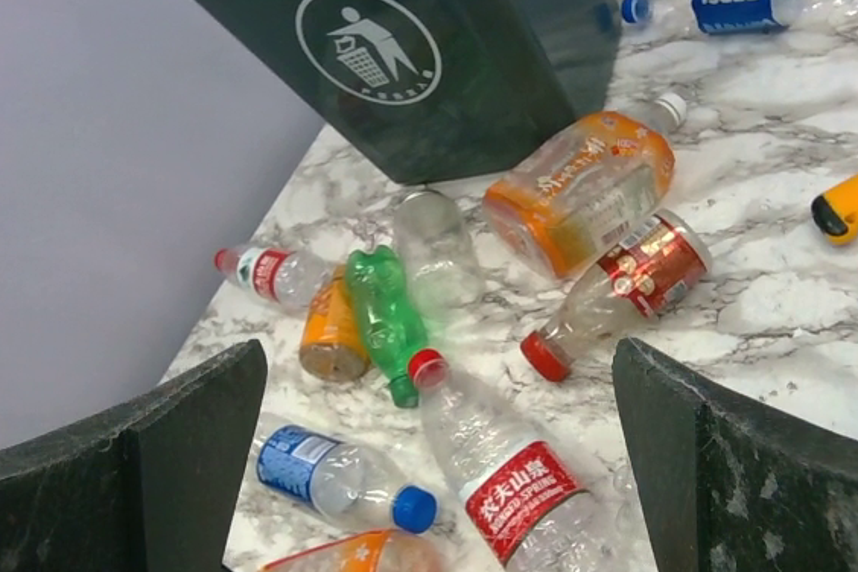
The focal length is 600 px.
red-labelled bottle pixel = (522,493)
